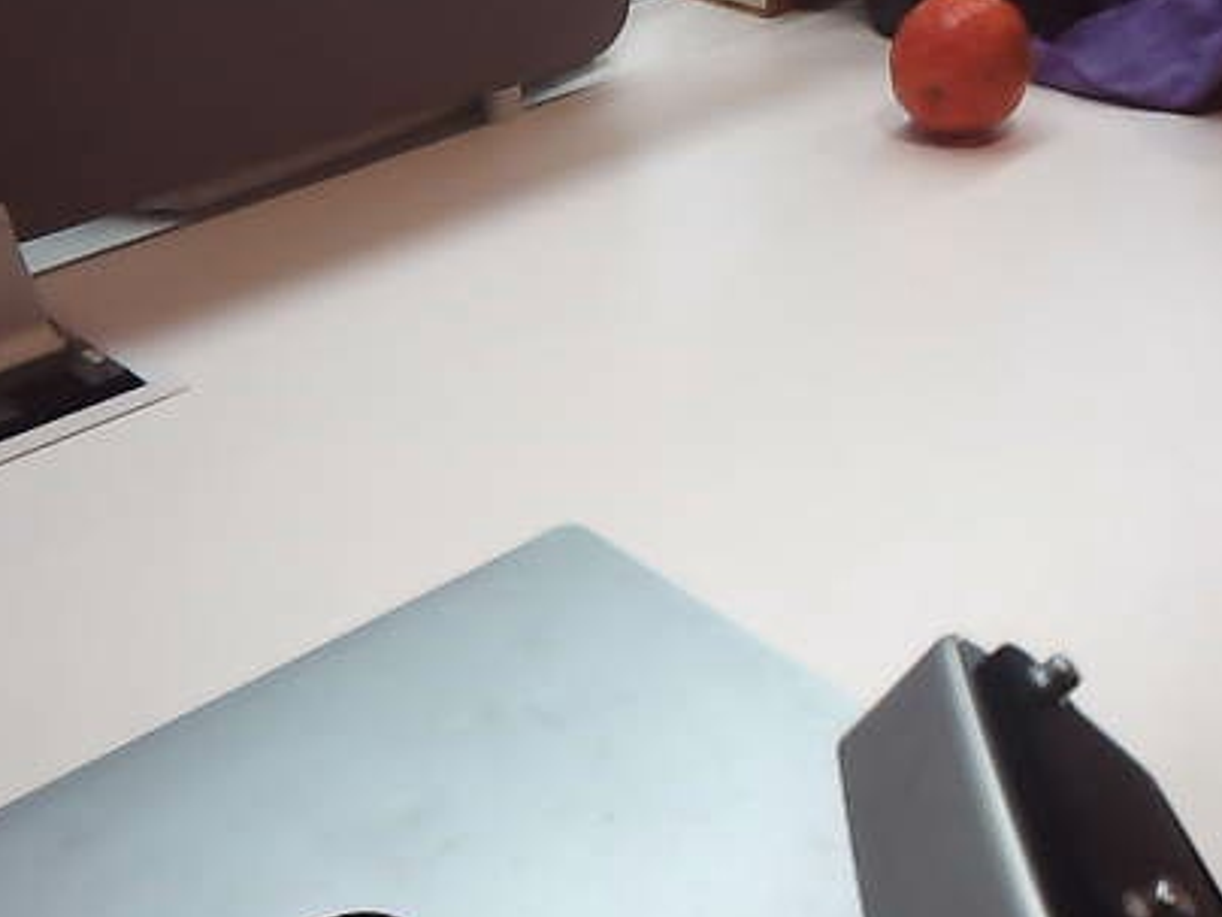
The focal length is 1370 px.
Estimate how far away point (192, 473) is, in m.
0.538
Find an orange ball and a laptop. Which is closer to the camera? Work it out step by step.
Orange ball: pixel (963, 59), depth ≈ 74.2 cm
Laptop: pixel (400, 848), depth ≈ 35.8 cm
Depths: 35.8 < 74.2
Closer to the camera: laptop
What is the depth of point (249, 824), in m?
0.366
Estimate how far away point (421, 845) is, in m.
0.358
